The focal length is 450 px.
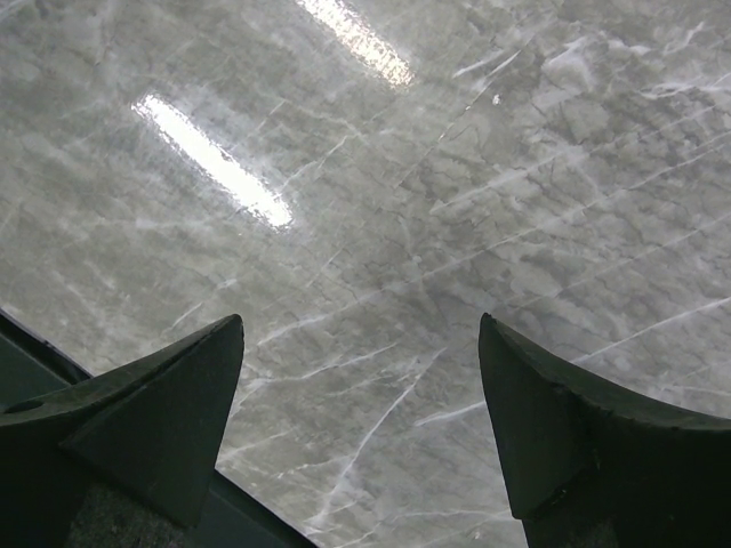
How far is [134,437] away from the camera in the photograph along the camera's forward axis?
0.272 feet

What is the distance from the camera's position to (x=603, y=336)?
0.233 meters

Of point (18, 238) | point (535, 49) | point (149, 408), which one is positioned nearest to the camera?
point (149, 408)

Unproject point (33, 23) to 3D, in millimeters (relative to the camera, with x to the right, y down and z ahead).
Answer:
(-160, -117, 210)

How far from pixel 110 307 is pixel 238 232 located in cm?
8.6

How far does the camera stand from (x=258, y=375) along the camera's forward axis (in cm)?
24.9

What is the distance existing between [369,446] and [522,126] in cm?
18.9

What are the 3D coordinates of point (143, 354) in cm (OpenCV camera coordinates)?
(-12.9, 4.6, 25.0)

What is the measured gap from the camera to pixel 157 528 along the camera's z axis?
0.301ft

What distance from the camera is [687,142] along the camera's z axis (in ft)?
0.684

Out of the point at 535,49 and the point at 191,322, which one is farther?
the point at 191,322

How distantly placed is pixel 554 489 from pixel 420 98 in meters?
0.175

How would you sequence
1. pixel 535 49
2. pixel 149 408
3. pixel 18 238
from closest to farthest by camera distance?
pixel 149 408, pixel 535 49, pixel 18 238

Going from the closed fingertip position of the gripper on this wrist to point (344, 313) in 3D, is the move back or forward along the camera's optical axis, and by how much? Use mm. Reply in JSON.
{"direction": "forward", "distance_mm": 88}

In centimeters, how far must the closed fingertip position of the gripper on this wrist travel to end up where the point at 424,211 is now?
9.3

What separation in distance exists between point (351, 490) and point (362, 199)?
17.0 cm

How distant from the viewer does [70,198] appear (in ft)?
0.754

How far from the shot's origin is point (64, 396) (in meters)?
0.082

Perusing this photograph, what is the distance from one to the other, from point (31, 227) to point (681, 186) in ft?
1.081

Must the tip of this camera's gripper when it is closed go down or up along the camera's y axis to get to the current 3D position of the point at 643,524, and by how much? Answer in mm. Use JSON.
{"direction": "down", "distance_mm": 16}

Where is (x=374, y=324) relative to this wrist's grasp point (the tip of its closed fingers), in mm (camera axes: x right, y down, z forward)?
(5, 10, 89)

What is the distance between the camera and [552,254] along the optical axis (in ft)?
0.736

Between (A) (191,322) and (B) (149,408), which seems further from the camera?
(A) (191,322)

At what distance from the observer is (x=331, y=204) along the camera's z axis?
0.224m

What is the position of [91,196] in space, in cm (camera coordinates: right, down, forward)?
(-14.5, -3.9, 22.9)

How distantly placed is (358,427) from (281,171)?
0.146 m
